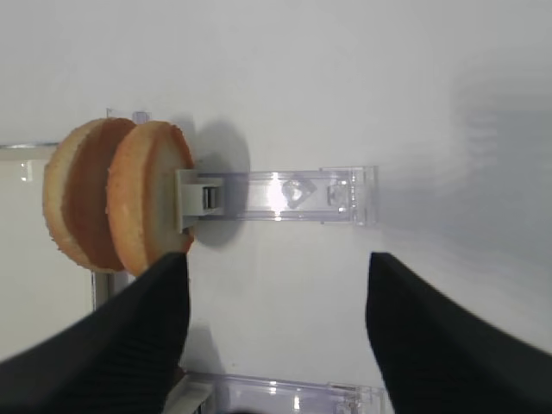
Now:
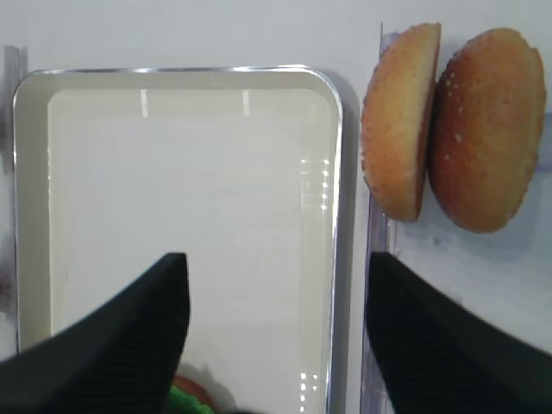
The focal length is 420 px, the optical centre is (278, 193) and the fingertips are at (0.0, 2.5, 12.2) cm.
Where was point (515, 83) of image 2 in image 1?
[125, 170]
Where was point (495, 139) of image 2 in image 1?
[114, 212]
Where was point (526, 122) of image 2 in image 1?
[132, 199]
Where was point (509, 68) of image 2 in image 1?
[124, 159]
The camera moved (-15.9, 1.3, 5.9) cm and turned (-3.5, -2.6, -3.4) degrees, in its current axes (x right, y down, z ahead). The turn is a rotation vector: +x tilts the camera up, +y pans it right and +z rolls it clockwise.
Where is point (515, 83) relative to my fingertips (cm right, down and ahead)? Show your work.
Match in image 1: (125, 170)
Lens distortion: small
Without the rotation = (125, 170) rotated by (3.5, 2.6, 3.4) degrees = (148, 136)
Shift in x = 148 - 515 = -367 px
Pixels from centre = 148 - 278 = -130 px
Depth = (focal length · move right - pixels from centre · move ahead) / shift = (420 · (-15.9) - (-130) · 5.9) / (-367) = (-6678 - (-767)) / (-367) = -5911 / (-367) = 16.1 cm
Right of the camera = (x - centre x) · depth / focal length = (515 - 278) · 16.1 / 420 = 9.1 cm
Down from the camera = (y - centre y) · depth / focal length = (83 - 193) · 16.1 / 420 = -4.2 cm
From the fingertips = (right, down, depth) - fingertips = (9.1, -4.2, 16.1) - (0.0, 2.5, 12.2) = (9.1, -6.7, 3.9) cm
Between the fingers? no
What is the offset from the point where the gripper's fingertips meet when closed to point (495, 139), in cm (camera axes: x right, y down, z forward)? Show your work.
Match in image 1: (114, 212)
Lens distortion: small
Without the rotation = (114, 212) rotated by (3.5, 2.6, 3.4) degrees = (136, 177)
Shift in x = 136 - 495 = -359 px
Pixels from centre = 136 - 278 = -142 px
Depth = (focal length · move right - pixels from centre · move ahead) / shift = (420 · (-15.9) - (-142) · 5.9) / (-359) = (-6678 - (-837.8)) / (-359) = -5840.2 / (-359) = 16.3 cm
Right of the camera = (x - centre x) · depth / focal length = (495 - 278) · 16.3 / 420 = 8.4 cm
Down from the camera = (y - centre y) · depth / focal length = (139 - 193) · 16.3 / 420 = -2.1 cm
From the fingertips = (right, down, depth) - fingertips = (8.4, -2.1, 16.3) - (0.0, 2.5, 12.2) = (8.4, -4.6, 4.1) cm
Between the fingers? no
